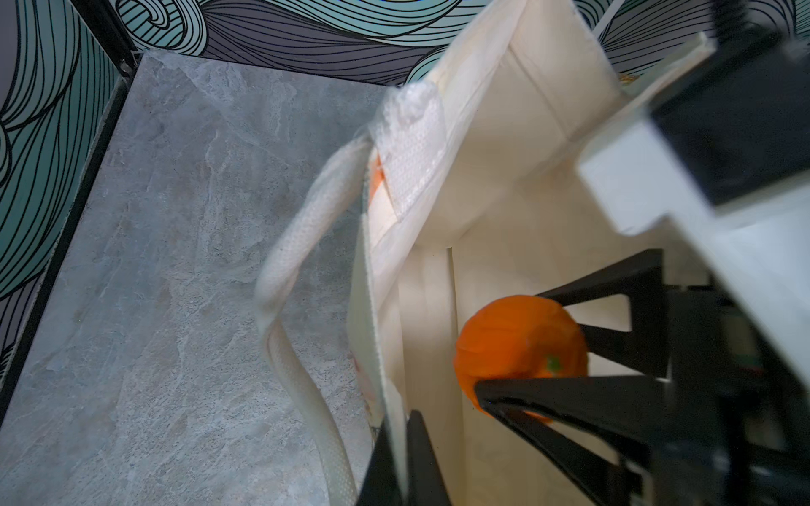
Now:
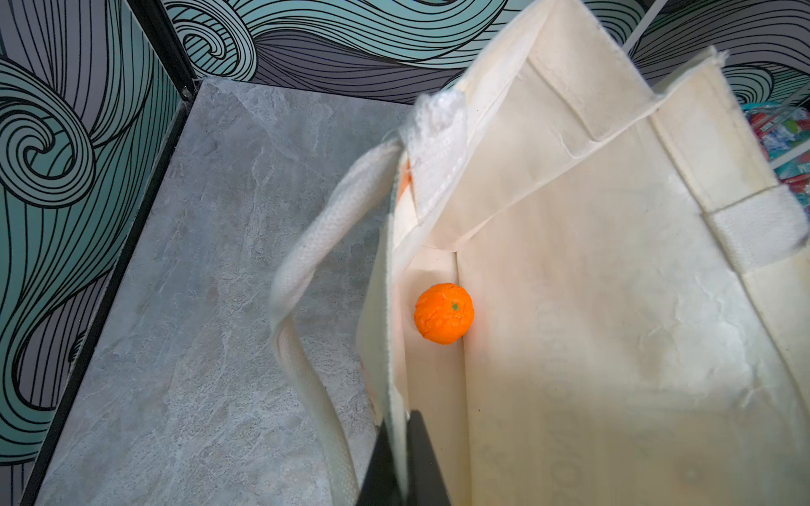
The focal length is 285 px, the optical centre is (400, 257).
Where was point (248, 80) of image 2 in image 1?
[198, 54]
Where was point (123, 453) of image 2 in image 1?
[65, 479]
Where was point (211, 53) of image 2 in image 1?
[152, 22]
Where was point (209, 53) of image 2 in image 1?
[149, 22]
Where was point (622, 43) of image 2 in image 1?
[594, 24]
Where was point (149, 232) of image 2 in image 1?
[85, 229]
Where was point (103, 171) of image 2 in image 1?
[23, 158]
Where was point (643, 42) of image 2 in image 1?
[615, 24]
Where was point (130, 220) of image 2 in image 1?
[64, 215]
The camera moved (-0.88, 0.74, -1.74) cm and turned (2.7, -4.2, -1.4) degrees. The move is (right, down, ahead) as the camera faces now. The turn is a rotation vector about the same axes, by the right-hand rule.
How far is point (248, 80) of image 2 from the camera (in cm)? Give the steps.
Match in image 1: (198, 54)
Lens distortion: small, but non-square pixels can throw off triangulation
Depth by eye ≈ 52.1 cm
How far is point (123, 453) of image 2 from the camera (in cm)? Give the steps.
Match in image 1: (65, 479)
Lens distortion: small, but non-square pixels can throw off triangulation
Depth by eye ≈ 27.8 cm
